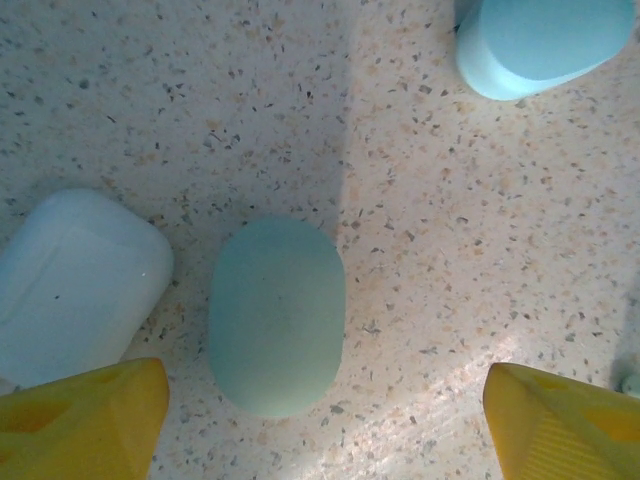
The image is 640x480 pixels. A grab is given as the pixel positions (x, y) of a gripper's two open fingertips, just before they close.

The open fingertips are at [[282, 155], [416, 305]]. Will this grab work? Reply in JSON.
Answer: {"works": false, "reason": "slips"}

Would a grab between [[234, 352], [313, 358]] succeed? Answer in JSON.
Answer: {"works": false, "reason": "too_narrow"}

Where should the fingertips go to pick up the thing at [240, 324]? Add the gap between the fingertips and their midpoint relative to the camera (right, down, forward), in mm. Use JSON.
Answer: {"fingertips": [[181, 311], [364, 307]], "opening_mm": 62, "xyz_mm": [-15, 24, 132]}

